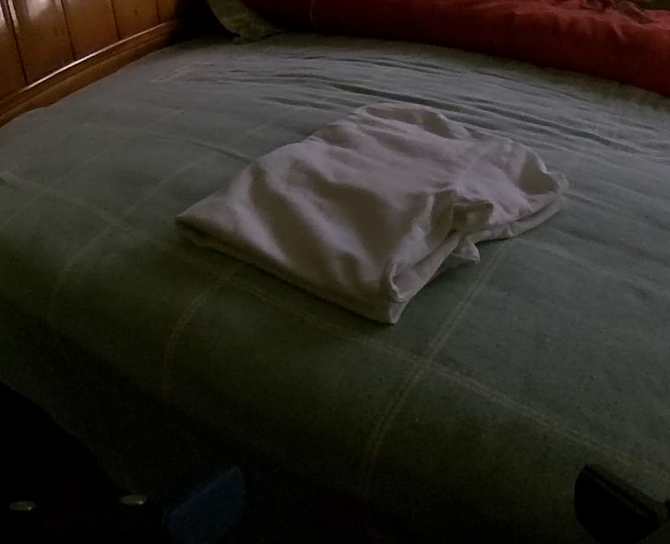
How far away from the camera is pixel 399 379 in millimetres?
269

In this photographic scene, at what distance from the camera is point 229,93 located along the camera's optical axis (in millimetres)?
697

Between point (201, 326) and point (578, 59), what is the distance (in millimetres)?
757

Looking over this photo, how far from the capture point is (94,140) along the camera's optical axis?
24.36 inches

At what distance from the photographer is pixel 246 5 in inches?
43.54

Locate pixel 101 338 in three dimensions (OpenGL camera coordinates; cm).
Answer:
(-18.2, -4.5, -36.3)

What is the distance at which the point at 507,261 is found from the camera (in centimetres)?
33.7

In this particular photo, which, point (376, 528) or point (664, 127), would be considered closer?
point (376, 528)

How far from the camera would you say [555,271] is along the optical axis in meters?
0.325

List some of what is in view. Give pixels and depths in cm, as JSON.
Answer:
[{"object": "green bed", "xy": [656, 297], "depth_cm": 29.9}]

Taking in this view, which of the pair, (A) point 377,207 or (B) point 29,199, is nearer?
(A) point 377,207

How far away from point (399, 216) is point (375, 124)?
185 millimetres

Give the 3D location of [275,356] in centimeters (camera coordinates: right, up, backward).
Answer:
(-3.5, -4.9, -29.6)

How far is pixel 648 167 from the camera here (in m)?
0.461

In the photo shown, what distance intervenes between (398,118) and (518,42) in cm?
45.2

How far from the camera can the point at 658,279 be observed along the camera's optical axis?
1.032 ft

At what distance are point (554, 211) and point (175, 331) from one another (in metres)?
0.301
